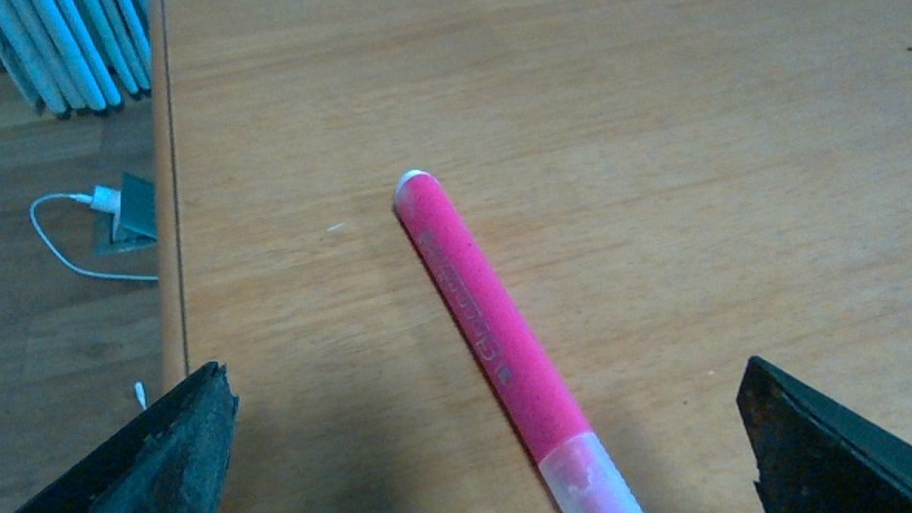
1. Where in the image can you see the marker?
column 504, row 349
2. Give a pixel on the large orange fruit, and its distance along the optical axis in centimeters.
This image doesn't seem to have a large orange fruit in it.
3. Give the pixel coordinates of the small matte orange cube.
I'd need a view that shows the small matte orange cube, and this one doesn't.
